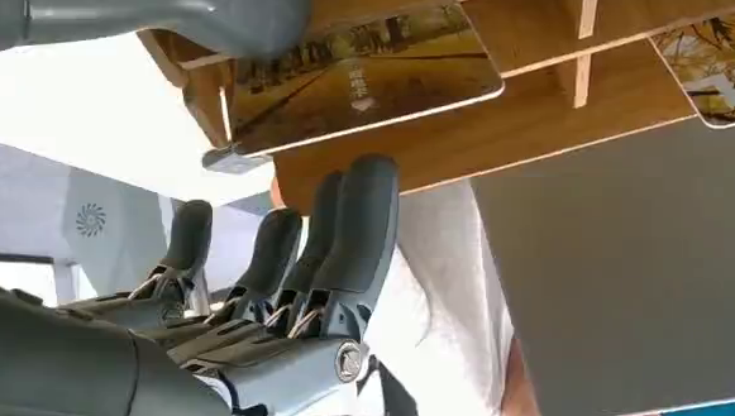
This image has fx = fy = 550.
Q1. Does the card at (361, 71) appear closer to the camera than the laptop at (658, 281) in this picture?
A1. yes

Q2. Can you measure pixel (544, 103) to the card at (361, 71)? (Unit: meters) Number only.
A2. 0.088

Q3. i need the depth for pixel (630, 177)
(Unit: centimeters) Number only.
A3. 33.3

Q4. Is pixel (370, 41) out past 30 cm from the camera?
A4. no

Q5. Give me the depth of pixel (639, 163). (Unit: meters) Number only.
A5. 0.336

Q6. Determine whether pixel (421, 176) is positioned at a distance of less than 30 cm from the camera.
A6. yes

